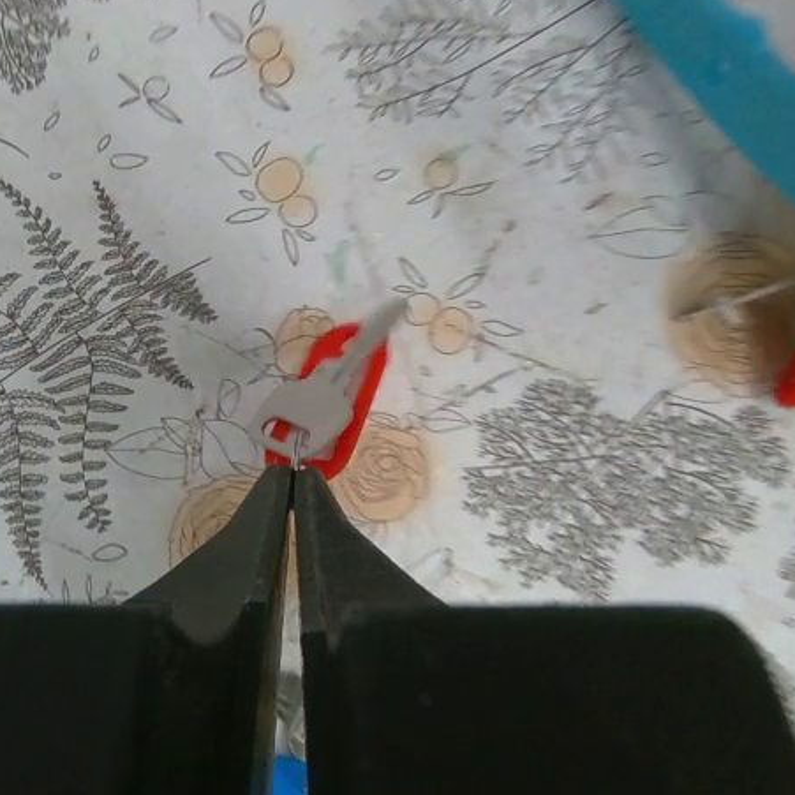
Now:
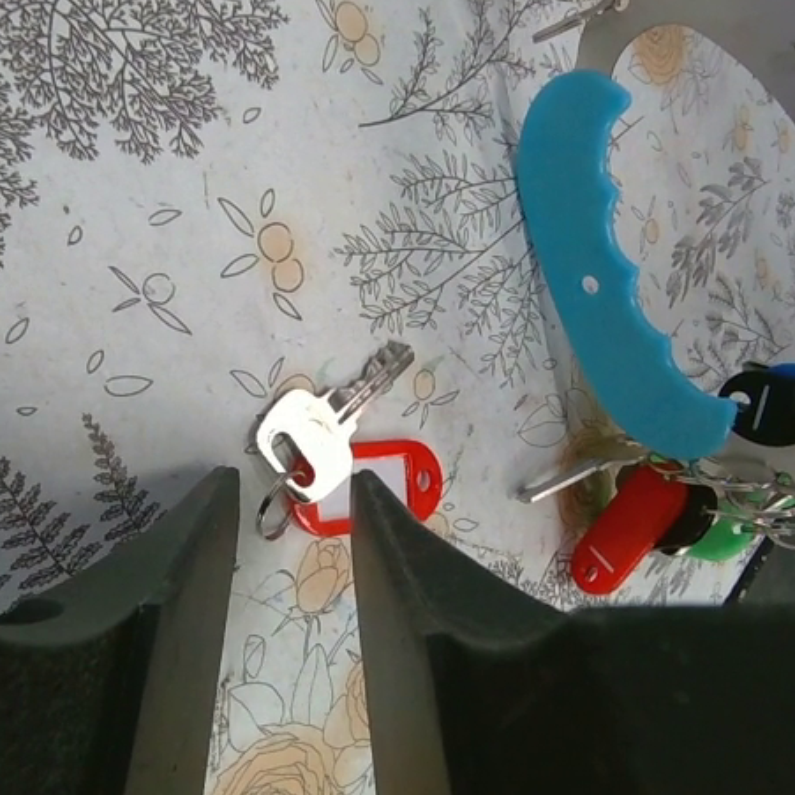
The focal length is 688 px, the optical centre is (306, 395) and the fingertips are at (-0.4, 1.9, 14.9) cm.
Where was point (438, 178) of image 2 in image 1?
out of view
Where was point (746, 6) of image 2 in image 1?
out of view
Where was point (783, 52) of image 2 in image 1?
out of view
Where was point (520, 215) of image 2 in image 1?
out of view
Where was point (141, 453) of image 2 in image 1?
[136, 213]
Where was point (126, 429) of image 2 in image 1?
[125, 193]
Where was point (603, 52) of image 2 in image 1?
out of view
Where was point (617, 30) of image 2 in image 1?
out of view
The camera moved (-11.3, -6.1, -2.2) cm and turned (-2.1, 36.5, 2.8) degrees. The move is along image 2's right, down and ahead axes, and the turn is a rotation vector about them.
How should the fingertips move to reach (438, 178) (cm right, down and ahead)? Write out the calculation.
Match in image 1: out of view, so can't triangulate
Depth ≈ 18.7 cm
Right of the camera = (x − centre x) × depth / focal length = (438 − 306) × 18.7 / 688 = 3.6 cm
Down from the camera = (y − centre y) × depth / focal length = (178 − 395) × 18.7 / 688 = -5.9 cm
From the fingertips = (right, down, depth) − fingertips = (3.6, -5.9, 18.7) − (-0.4, 1.9, 14.9) = (4.0, -7.8, 3.8) cm
Between the fingers? no
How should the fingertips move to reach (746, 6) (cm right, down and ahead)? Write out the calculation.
Match in image 1: out of view, so can't triangulate
Depth ≈ 15.1 cm
Right of the camera ≈ 9.8 cm
Down from the camera ≈ -8.7 cm
From the fingertips = (right, down, depth) − fingertips = (9.8, -8.7, 15.1) − (-0.4, 1.9, 14.9) = (10.2, -10.6, 0.2) cm
Between the fingers? no
